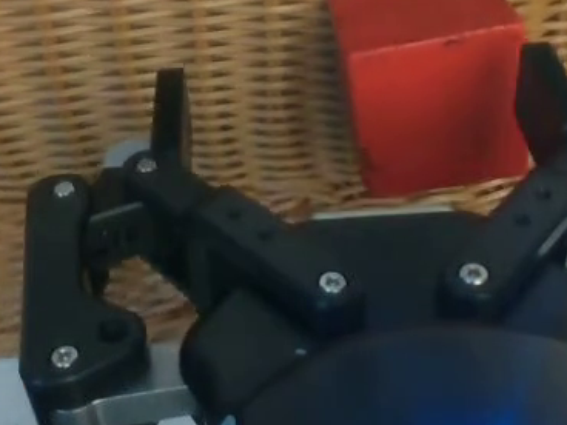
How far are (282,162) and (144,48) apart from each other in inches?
2.64

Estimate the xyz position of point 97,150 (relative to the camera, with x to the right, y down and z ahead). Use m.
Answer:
(-0.067, -0.022, 0.332)

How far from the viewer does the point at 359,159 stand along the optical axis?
28.0 cm

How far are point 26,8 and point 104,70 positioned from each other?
32 millimetres

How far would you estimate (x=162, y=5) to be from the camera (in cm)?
30.3

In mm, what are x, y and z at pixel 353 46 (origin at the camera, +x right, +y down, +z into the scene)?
(20, -46, 264)

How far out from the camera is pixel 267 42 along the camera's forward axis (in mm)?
312

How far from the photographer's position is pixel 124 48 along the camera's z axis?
0.309m

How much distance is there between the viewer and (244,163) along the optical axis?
0.340m

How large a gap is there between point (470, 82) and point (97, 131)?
133 mm

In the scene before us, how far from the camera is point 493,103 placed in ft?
0.881

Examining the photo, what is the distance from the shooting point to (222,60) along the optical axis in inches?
12.43

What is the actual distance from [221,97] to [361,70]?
74 millimetres

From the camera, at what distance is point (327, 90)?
1.064ft

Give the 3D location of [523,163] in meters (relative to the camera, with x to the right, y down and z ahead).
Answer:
(0.070, -0.014, 0.279)

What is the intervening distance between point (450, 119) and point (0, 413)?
25.9cm

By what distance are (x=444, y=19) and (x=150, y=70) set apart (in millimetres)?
102

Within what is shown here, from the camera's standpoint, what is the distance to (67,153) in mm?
331
